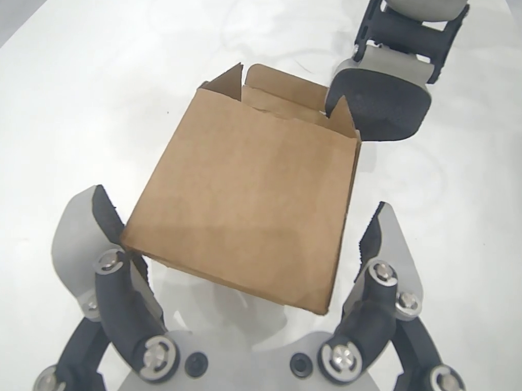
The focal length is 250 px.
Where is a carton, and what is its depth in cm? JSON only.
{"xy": [252, 195], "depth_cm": 9.5}
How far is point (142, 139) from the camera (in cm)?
19.8
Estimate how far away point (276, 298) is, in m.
0.09
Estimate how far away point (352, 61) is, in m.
0.14
